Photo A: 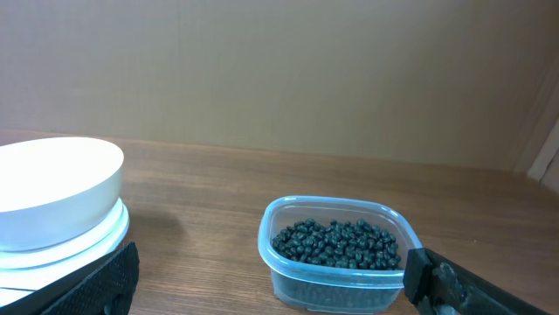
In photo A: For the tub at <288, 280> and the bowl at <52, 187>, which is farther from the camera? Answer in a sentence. That would be the bowl.
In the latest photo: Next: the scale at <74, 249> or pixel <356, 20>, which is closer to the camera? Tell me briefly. the scale at <74, 249>
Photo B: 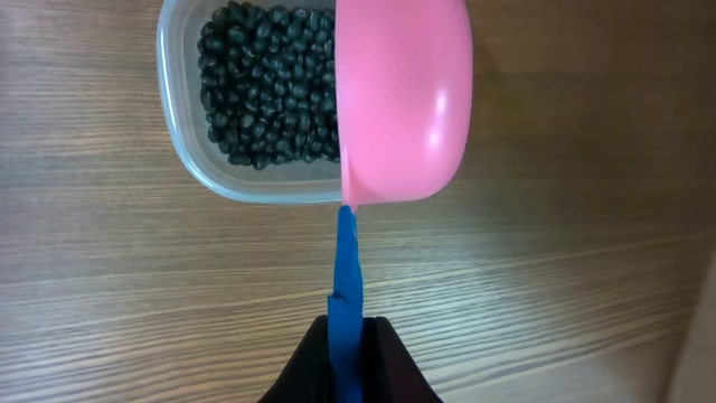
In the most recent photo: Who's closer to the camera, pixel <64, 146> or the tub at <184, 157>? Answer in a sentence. That would be the tub at <184, 157>.
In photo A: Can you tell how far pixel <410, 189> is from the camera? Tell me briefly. Maybe 20.7 inches.
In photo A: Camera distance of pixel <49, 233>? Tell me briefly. Depth: 10.6 inches.
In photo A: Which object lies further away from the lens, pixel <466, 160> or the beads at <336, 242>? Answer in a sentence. It's pixel <466, 160>.
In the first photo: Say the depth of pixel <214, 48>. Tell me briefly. Approximately 21.9 inches.
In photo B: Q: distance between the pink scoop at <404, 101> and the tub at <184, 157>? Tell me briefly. Approximately 4.6 inches.
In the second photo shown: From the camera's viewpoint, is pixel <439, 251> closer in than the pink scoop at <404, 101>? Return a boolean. False
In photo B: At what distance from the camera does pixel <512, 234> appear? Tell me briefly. Looks like 13.5 inches.
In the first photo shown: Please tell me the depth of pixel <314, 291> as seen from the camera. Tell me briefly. About 10.1 inches from the camera.
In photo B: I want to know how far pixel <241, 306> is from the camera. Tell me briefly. Maybe 11.3 inches.
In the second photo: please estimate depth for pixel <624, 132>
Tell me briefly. Depth: 13.6 inches.
